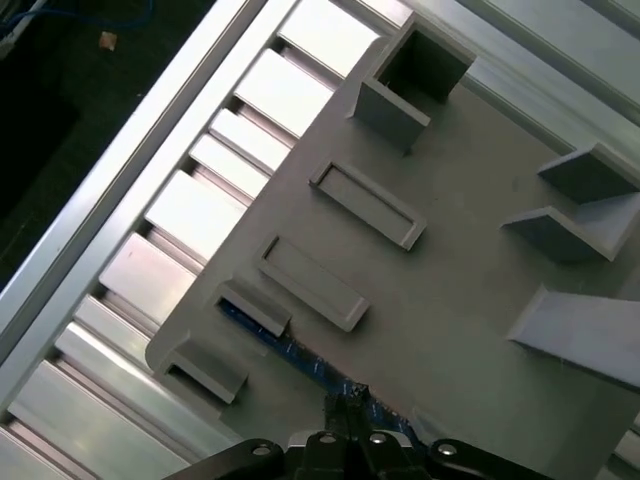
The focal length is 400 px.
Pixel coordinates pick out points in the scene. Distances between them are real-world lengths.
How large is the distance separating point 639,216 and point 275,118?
168 millimetres

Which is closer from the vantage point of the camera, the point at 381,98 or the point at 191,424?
the point at 381,98

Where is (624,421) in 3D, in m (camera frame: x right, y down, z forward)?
(0.153, 0.088, 0.196)

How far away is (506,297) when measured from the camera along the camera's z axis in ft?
0.641

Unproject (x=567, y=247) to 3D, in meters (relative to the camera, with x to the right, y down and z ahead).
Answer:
(0.109, 0.001, 0.172)

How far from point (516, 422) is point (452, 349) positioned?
0.160ft

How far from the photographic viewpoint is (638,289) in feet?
0.631

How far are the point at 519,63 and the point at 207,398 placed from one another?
0.740 feet

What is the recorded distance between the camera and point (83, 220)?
0.199 m

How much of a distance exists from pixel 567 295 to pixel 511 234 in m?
0.038

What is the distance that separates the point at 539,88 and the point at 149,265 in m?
0.221

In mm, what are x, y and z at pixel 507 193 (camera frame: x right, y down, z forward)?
(94, -26, 197)

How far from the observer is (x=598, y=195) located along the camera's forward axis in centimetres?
18.1

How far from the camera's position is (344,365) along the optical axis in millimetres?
193

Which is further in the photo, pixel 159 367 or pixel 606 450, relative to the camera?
pixel 606 450

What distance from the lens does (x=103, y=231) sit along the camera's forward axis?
20.0 cm

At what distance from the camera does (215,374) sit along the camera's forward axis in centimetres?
17.5

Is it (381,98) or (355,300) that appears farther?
(355,300)

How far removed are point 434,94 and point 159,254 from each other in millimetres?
159

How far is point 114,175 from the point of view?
0.200 m

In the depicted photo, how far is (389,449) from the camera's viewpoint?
0.347 feet
